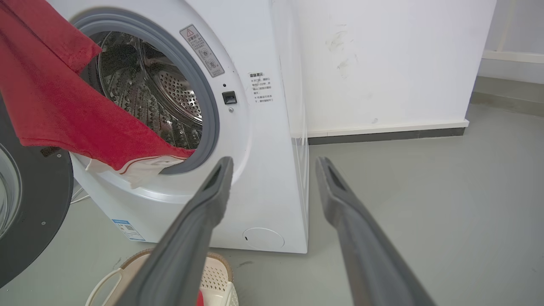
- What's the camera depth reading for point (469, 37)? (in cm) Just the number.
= 70.8
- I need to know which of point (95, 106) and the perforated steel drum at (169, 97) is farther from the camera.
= perforated steel drum at (169, 97)
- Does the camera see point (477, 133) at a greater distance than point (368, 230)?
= Yep.
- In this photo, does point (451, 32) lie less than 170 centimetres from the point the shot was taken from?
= Yep.
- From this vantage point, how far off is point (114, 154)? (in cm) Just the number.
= 36.9
